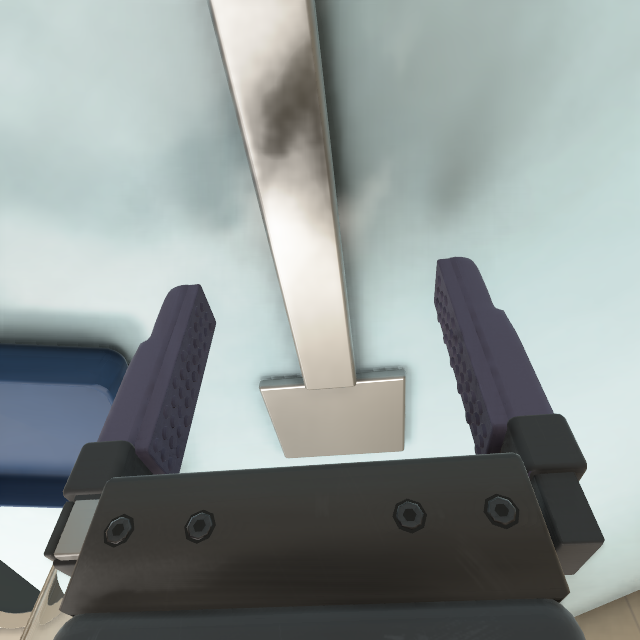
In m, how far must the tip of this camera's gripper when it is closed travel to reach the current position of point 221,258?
0.05

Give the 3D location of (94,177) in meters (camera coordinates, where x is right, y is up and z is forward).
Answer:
(-0.071, 0.045, 0.134)

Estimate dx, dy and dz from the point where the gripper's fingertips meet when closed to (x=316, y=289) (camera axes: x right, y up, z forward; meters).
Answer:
(-0.001, 0.003, 0.023)

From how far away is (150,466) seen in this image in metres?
0.09

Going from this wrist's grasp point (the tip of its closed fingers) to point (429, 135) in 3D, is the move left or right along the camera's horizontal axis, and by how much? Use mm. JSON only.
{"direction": "right", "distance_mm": 32}

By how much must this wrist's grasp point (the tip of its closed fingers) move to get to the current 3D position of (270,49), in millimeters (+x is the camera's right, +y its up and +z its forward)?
(-12, 56, -29)

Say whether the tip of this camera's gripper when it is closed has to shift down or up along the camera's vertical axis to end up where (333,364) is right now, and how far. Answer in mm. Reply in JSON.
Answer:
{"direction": "down", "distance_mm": 28}

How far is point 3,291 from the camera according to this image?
16.8cm

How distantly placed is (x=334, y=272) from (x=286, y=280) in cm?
1.7

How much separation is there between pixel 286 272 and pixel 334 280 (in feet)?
0.06

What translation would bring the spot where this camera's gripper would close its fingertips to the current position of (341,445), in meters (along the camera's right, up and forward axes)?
(0.012, -0.079, 0.109)

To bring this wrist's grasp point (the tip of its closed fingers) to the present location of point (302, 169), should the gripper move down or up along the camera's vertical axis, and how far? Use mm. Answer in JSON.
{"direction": "up", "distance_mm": 35}

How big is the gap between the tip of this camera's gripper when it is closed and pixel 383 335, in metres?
0.06

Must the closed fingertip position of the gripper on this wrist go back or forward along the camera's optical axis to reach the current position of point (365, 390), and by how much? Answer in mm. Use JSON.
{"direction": "forward", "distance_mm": 73}

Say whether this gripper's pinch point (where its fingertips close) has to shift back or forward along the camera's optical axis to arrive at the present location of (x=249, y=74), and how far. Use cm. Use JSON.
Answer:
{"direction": "back", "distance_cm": 2.5}

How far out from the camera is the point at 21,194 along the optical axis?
139 millimetres

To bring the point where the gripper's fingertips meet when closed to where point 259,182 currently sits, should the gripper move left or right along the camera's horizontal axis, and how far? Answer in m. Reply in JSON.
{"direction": "left", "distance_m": 0.018}

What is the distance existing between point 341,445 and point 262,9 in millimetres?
202

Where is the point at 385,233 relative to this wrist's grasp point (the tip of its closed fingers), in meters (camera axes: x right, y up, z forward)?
(0.023, 0.022, 0.019)

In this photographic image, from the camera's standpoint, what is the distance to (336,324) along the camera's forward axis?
16.6 centimetres
